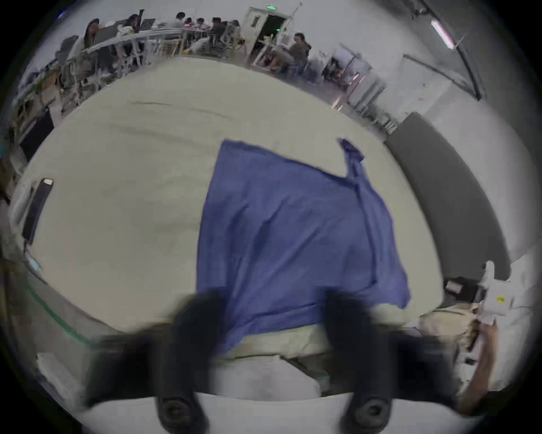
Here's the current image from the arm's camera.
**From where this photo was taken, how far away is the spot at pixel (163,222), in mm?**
222 mm.

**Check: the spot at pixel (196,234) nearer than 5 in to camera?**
No.

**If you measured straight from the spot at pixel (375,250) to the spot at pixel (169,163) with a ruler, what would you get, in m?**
0.561 m.

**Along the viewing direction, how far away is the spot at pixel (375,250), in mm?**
395 mm.

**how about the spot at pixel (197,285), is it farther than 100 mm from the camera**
Yes.

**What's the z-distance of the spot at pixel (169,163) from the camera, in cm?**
27.2 cm.

